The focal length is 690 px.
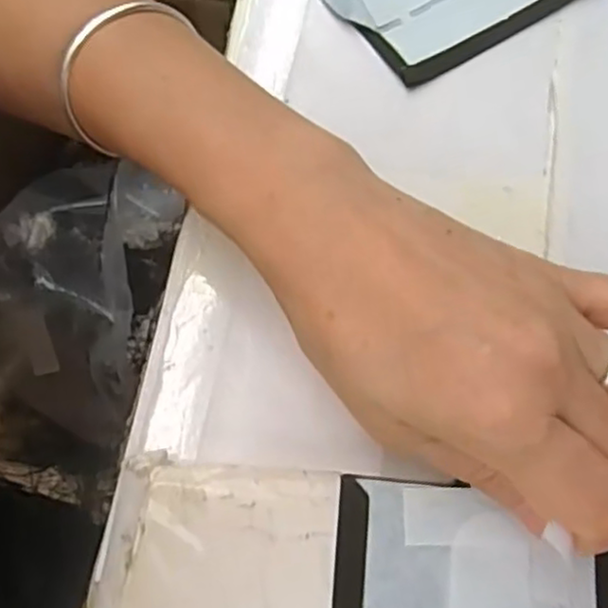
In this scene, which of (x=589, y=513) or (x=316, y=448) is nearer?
(x=589, y=513)

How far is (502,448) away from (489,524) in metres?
0.05

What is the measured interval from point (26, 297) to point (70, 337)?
48 mm

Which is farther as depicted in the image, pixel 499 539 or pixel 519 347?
pixel 499 539

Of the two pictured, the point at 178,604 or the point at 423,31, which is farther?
the point at 423,31

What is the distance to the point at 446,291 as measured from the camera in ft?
0.67

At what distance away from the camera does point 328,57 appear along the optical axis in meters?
0.32

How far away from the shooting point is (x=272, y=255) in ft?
0.71

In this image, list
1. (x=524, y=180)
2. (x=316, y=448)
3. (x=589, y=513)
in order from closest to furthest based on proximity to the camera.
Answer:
(x=589, y=513), (x=316, y=448), (x=524, y=180)

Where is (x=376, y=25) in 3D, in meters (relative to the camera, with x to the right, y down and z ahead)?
(0.034, -0.130, 0.320)

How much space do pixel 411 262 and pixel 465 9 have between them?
176mm

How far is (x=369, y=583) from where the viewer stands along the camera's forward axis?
226 mm

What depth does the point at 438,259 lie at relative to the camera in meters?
0.21

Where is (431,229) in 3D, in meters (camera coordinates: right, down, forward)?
(0.041, -0.024, 0.220)

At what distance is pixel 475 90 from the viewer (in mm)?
312

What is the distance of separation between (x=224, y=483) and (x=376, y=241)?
3.82 inches

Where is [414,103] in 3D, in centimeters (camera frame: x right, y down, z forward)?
(5.0, -9.0, 30.8)

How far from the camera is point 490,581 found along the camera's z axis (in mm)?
222

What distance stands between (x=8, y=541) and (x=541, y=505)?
1.139ft

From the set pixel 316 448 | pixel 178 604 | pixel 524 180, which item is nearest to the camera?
pixel 178 604

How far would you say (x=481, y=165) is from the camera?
11.69 inches

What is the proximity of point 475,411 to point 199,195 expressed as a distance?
4.52 inches

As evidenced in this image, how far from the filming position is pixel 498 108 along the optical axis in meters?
0.31
